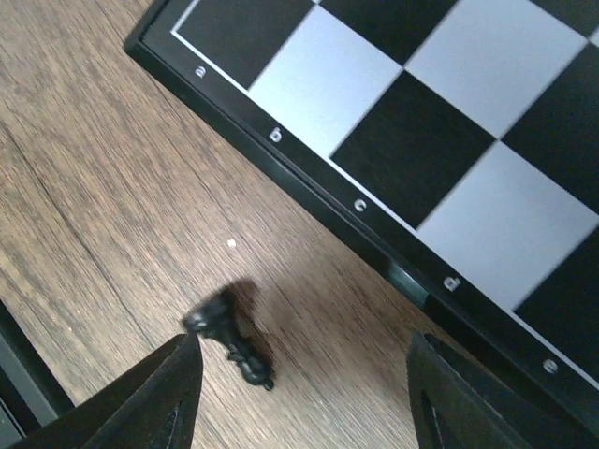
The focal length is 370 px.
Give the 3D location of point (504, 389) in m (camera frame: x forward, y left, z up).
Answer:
(0.063, -0.036, -0.029)

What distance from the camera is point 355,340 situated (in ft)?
0.388

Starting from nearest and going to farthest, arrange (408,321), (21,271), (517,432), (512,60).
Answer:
(517,432), (512,60), (408,321), (21,271)

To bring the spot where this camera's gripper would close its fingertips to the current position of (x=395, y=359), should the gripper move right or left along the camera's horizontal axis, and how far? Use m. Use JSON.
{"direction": "right", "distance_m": 0.030}

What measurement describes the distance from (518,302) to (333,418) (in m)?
0.068

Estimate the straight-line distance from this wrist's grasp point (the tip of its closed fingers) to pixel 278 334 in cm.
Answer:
2.9

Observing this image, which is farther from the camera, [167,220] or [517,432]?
[167,220]

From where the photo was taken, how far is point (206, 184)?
12.8cm

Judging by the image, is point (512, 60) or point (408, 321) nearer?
point (512, 60)

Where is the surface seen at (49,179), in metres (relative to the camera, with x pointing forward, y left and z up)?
(0.141, 0.097, 0.018)

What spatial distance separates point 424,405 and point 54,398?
0.138 m

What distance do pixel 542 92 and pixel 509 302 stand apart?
2.15 inches

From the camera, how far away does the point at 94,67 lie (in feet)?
0.448

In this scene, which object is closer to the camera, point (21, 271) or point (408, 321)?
point (408, 321)

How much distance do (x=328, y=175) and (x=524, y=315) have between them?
0.063 m

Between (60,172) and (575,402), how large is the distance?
0.593 ft

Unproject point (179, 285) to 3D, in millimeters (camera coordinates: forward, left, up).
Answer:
(130, 42, -22)

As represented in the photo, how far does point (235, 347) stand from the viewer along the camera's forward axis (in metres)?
0.124

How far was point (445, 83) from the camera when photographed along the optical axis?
0.097 m

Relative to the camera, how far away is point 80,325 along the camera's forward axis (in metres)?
0.138

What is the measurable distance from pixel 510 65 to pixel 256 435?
13.7 cm

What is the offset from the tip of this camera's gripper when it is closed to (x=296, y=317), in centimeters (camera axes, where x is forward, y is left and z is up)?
(2.7, 0.2, 0.3)

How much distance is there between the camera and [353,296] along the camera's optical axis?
11.8cm

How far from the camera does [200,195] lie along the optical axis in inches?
5.06

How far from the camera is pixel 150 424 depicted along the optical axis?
0.217 feet

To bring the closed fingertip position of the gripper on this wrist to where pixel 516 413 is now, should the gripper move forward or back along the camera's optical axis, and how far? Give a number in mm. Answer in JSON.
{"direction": "back", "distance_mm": 39}

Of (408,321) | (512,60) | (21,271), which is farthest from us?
(21,271)
